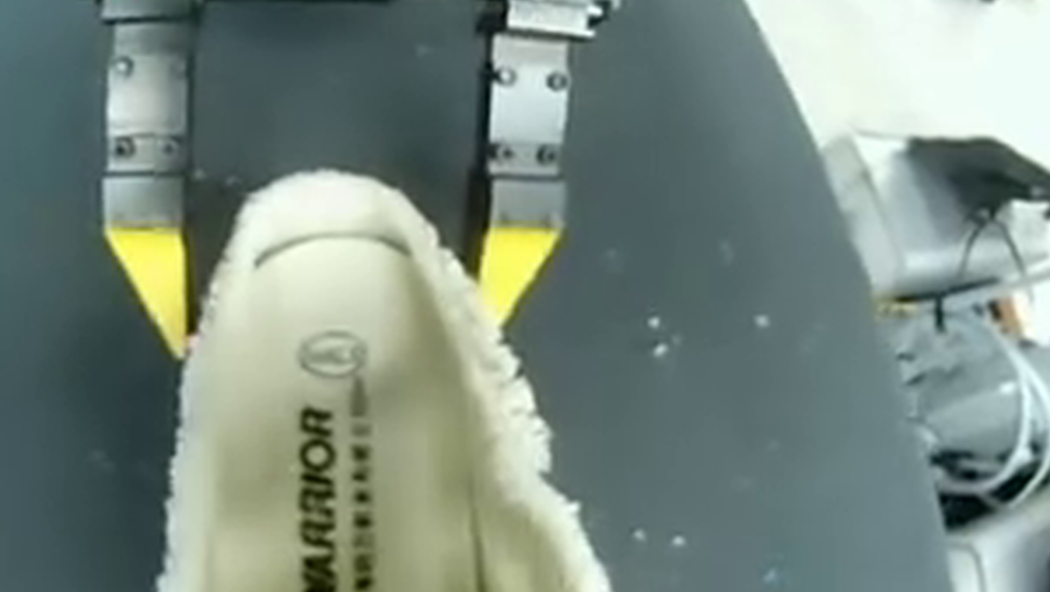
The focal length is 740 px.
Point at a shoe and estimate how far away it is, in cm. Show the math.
Location: (369, 478)
Edge pixels: (163, 566), (536, 415)
Size in pixels = sqrt((536 - 163)**2 + (566 - 415)**2) = 402 px
True size ~ 9.1 cm
Distance = focal length * true size / size in pixels = 740 * 9.1 / 402 = 16.8 cm
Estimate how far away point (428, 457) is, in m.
0.177
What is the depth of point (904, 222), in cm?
85.0
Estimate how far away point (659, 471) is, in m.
0.227
